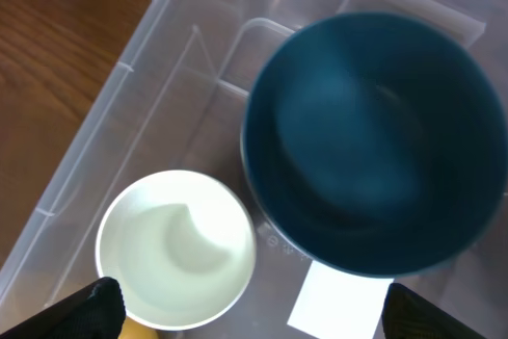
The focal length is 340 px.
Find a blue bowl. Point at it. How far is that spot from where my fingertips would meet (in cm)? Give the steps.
Where the fingertips would meet: at (247, 309), depth ≈ 9.5 cm
Blue bowl: at (377, 144), depth ≈ 27.4 cm
Forward = object depth − fingertip depth = 27.4 − 9.5 = 17.9 cm
Right of the fingertips ≈ 10.6 cm
Down from the fingertips ≈ -6.9 cm
Distance = √(forward² + right² + down²) = √(17.9² + 10.6² + (-6.9)²) = 21.9 cm
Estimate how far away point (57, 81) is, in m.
0.304
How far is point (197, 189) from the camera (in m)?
0.176
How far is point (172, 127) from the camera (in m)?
0.303
